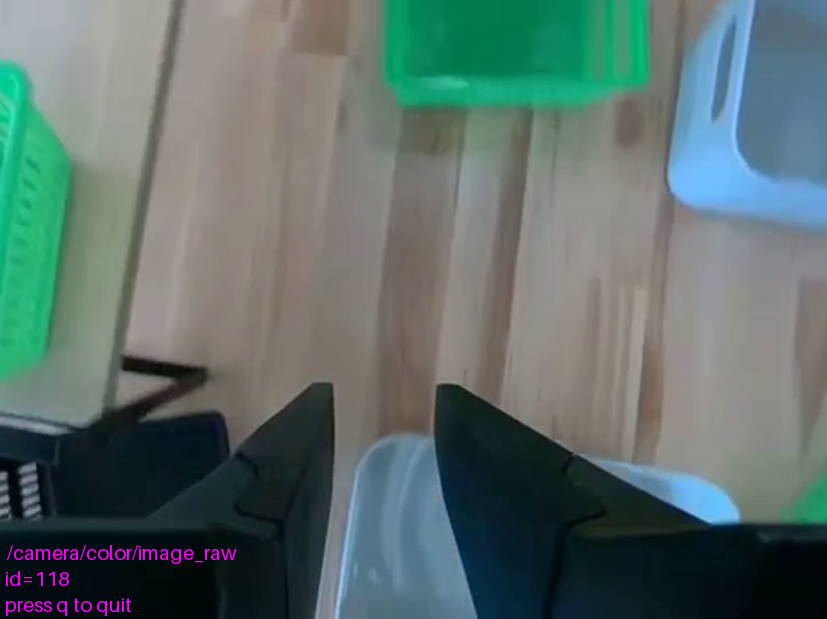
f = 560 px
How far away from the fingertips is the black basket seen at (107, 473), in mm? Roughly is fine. 324
